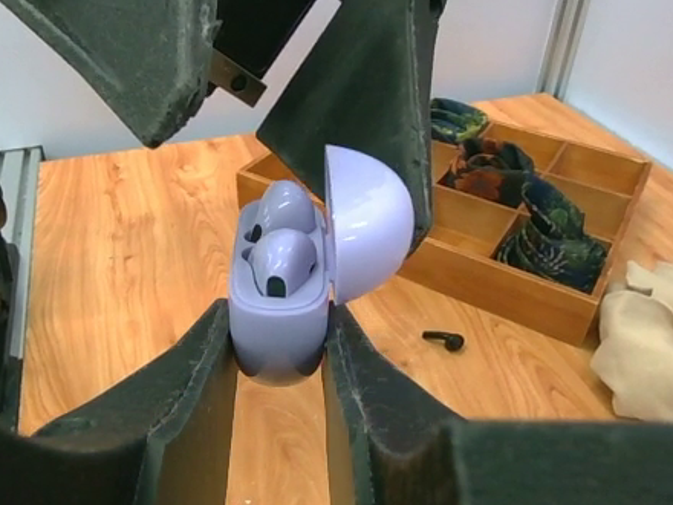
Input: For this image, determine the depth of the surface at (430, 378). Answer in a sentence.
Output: The surface at (430, 378) is at a depth of 17.8 inches.
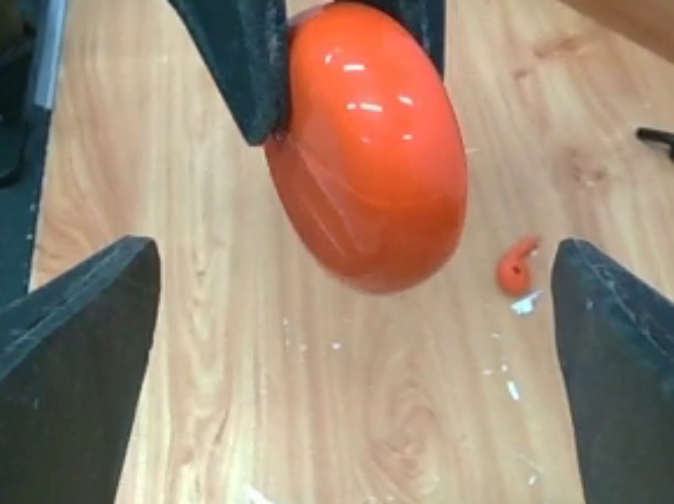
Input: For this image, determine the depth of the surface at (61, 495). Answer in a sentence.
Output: The surface at (61, 495) is at a depth of 4.4 inches.
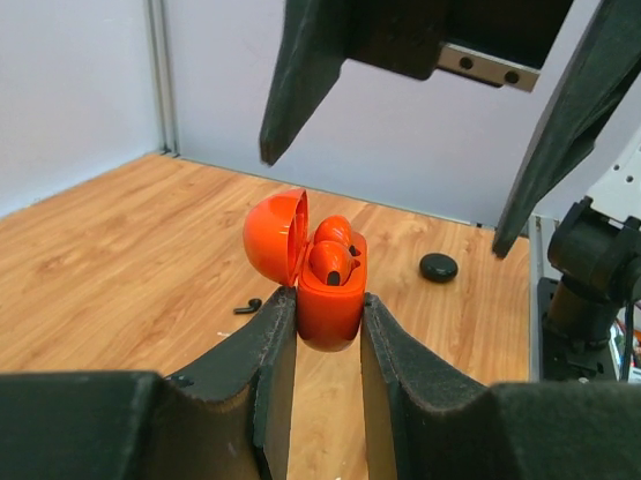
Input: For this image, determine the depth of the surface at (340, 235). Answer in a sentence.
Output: The surface at (340, 235) is at a depth of 5.7 inches.
